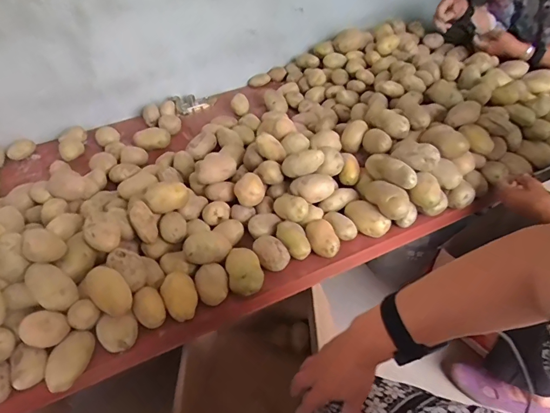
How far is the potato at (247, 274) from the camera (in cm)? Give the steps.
Endpoints: (244, 247), (244, 296)
True size ≈ 8.8 cm
Size in pixels = 296 - 247 = 49 px
Focal length ≈ 410 px
Depth = focal length × true size / size in pixels = 410 × 8.8 / 49 = 73.6 cm
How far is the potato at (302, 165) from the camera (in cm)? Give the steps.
Endpoints: (281, 169), (324, 157)
True size ≈ 9.2 cm
Size in pixels = √((324 - 281)² + (169 - 157)²) = 45 px
Depth = focal length × true size / size in pixels = 410 × 9.2 / 45 = 83.8 cm
